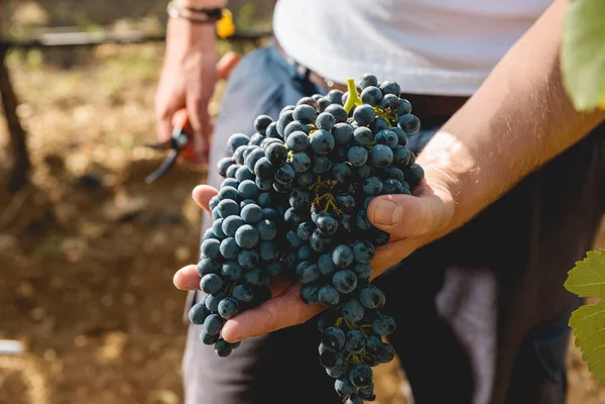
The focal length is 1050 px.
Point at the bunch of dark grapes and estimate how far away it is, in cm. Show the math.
Location: (311, 222)
Edge pixels: (338, 392), (350, 80)
Size in the image = √((350 − 338)² + (392 − 80)²) = 312 px
Real size ≈ 21.8 cm
Distance = focal length × real size / size in the image = 1050 × 21.8 / 312 = 73.4 cm
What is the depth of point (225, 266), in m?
0.736
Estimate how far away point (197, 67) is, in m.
1.123
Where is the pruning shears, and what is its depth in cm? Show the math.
Location: (173, 144)
Edge pixels: (150, 183), (188, 115)
Size in the image = √((188 − 150)² + (183 − 115)²) = 78 px
Real size ≈ 8.5 cm
Distance = focal length × real size / size in the image = 1050 × 8.5 / 78 = 114.4 cm
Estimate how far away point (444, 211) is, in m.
0.768
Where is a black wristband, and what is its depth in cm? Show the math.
Location: (206, 11)
Edge pixels: (177, 6), (222, 14)
Size in the image = √((222 − 177)² + (14 − 6)²) = 46 px
Real size ≈ 4.9 cm
Distance = focal length × real size / size in the image = 1050 × 4.9 / 46 = 111.8 cm
